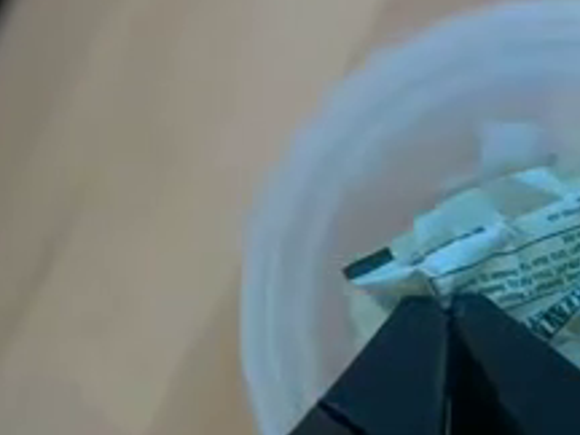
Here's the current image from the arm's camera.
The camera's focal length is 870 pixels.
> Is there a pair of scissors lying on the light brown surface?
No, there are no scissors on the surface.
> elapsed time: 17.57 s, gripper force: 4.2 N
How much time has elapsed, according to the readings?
The elapsed time is 17.57 s.
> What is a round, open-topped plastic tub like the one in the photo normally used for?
Holding or storing things
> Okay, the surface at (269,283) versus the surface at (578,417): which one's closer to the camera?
surface at (578,417)
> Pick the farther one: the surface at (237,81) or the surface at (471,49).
surface at (237,81)
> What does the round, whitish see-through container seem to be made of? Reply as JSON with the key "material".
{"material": "plastic"}
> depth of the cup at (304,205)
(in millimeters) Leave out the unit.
155
